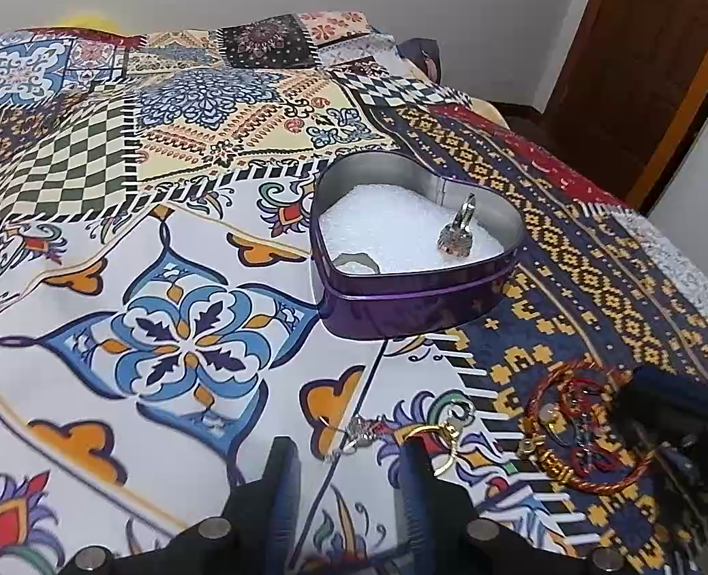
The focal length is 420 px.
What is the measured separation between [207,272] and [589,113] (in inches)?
82.09

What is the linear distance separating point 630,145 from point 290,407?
1.96 m

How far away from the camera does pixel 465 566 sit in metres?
0.06

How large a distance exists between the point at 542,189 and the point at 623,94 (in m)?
1.80

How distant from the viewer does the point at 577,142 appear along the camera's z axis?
178.5cm

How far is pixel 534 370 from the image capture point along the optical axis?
0.17 metres

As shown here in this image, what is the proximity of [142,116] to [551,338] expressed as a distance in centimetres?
30.0

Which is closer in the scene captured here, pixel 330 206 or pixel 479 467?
pixel 479 467

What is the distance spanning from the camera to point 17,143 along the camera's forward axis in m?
0.31

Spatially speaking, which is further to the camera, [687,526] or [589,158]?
[589,158]

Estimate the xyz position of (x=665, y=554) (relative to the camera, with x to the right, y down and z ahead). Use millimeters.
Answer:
(124, 98, 104)

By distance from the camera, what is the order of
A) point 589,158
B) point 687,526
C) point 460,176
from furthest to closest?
point 589,158
point 460,176
point 687,526

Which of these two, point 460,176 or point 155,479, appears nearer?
point 155,479

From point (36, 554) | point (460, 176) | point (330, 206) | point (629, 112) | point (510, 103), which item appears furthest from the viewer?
point (510, 103)

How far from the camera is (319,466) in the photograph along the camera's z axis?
12.8 cm

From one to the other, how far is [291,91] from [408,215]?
0.17m

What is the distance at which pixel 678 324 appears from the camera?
19.2 centimetres

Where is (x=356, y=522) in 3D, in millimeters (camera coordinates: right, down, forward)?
(1, 71, 114)

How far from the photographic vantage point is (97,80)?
0.42 m

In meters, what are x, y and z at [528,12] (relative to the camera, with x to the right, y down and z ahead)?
(0.792, -1.310, 1.520)

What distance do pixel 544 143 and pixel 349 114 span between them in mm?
1918

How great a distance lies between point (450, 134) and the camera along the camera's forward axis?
302 mm

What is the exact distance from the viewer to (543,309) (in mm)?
188
